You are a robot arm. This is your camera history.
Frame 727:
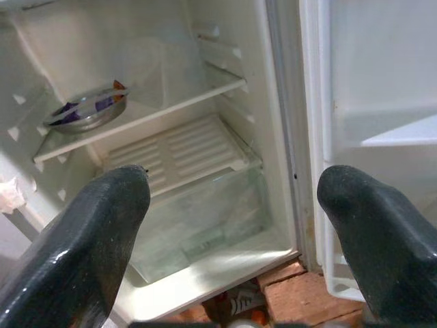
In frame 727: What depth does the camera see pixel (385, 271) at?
Approx. 6.9 centimeters
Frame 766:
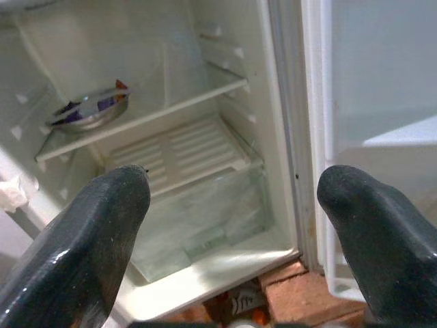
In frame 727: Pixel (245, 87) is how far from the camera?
Approx. 46.9 centimeters
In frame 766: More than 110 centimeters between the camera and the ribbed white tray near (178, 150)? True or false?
False
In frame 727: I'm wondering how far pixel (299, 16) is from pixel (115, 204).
Approx. 27.7 centimeters
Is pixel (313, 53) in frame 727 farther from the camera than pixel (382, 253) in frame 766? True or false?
True
